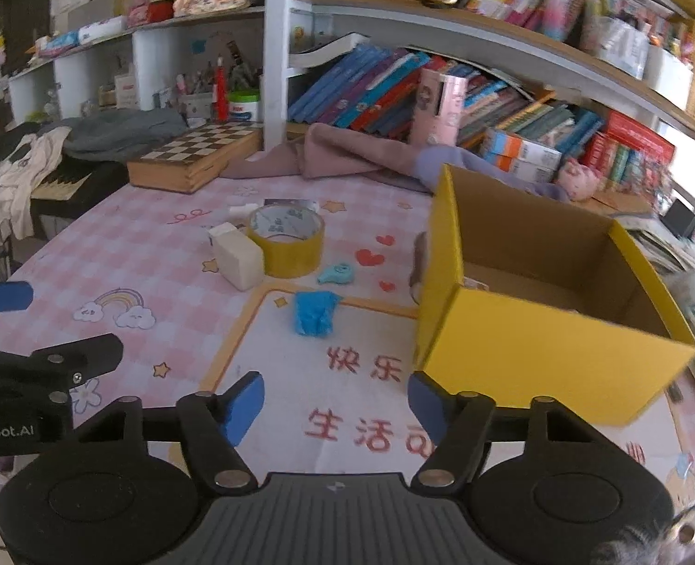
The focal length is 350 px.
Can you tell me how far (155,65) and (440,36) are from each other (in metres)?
0.736

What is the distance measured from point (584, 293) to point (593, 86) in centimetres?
62.7

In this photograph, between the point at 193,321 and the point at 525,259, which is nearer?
the point at 193,321

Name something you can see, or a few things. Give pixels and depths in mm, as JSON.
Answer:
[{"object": "yellow box", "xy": [554, 349], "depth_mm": 199}]

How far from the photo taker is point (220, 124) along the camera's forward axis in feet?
2.182

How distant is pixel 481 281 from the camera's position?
0.398 meters

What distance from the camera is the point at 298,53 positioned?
0.560 meters

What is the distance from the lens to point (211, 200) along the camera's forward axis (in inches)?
19.15

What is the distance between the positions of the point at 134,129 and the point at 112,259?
1.167 ft

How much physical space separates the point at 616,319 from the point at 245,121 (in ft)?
2.495

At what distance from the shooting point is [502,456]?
0.213 metres

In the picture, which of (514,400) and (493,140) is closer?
(514,400)

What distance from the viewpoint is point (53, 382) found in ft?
0.290

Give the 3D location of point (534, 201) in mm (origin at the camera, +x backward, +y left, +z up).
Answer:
(-350, -214, 94)

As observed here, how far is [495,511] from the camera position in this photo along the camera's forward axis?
0.147 ft

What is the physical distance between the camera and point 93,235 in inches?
15.53

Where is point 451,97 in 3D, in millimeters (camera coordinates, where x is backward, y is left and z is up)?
(-522, -183, 321)

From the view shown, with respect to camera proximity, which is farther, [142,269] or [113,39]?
[113,39]
